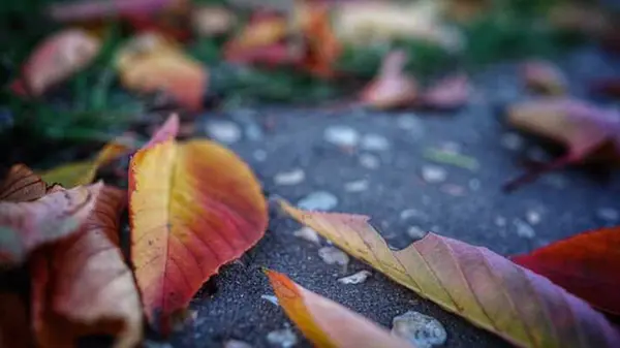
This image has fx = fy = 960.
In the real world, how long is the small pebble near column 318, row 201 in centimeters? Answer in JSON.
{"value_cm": 1.6}
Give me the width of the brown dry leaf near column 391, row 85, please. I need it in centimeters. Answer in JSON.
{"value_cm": 3.2}
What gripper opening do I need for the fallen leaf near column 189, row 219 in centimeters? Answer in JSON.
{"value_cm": 4.6}
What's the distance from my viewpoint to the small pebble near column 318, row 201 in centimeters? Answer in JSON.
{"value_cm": 39.6}
